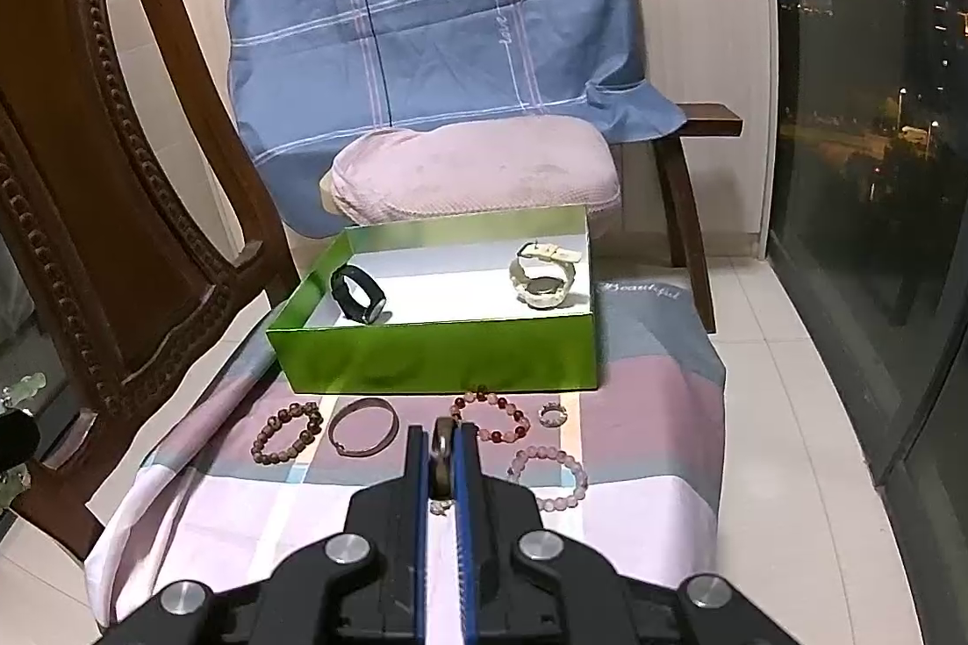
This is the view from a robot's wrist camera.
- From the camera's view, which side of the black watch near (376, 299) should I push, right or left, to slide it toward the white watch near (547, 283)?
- Left
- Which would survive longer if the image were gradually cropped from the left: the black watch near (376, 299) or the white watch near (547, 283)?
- The white watch
